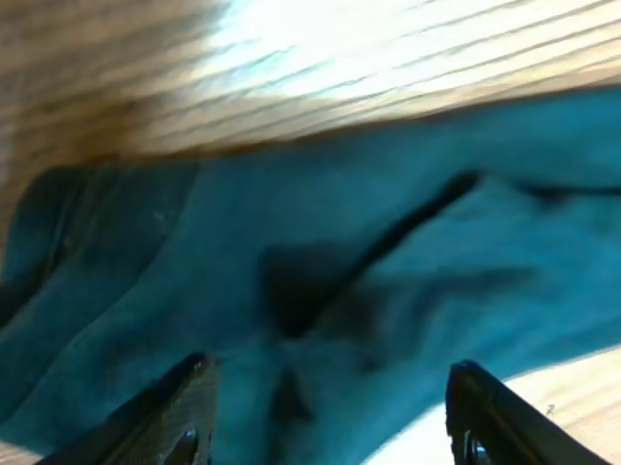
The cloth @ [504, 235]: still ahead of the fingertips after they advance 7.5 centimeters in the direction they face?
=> no
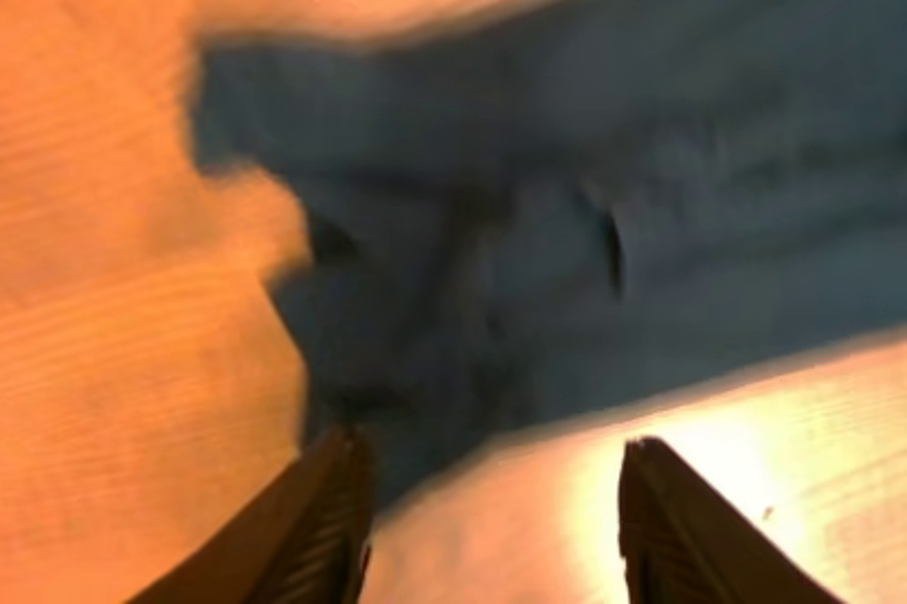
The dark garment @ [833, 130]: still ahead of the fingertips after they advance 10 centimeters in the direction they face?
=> yes
